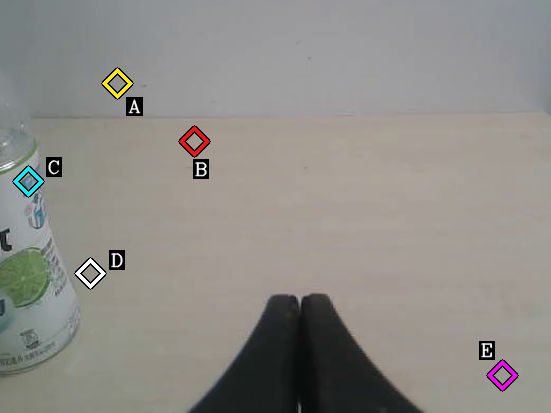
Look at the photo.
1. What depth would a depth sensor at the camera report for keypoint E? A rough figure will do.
14 in.
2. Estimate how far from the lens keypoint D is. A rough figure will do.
17 in.
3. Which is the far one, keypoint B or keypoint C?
Keypoint B.
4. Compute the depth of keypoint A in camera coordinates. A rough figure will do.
27 in.
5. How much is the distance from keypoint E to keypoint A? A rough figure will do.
22 in.
